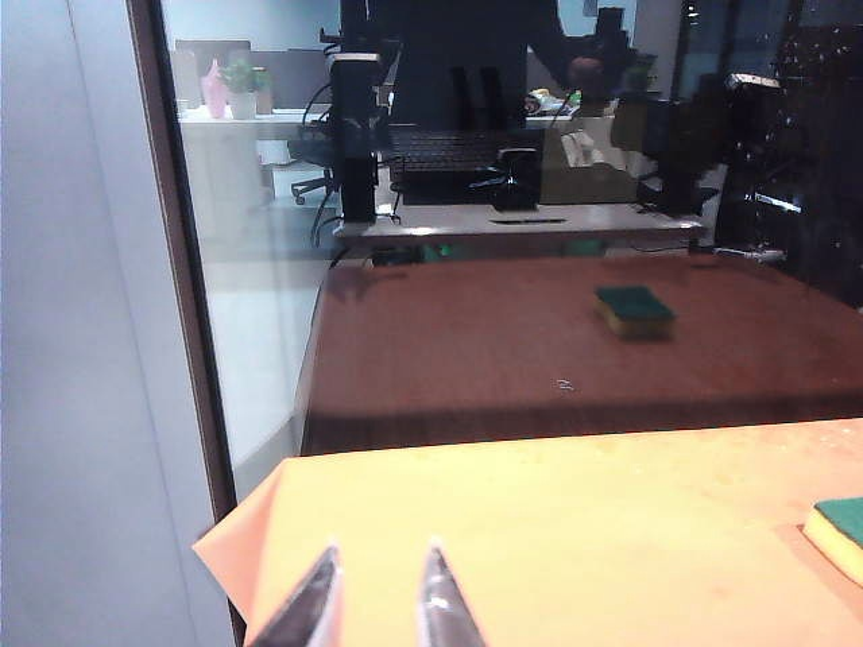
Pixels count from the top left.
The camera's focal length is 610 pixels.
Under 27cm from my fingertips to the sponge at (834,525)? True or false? False.
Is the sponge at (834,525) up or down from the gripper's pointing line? Down.
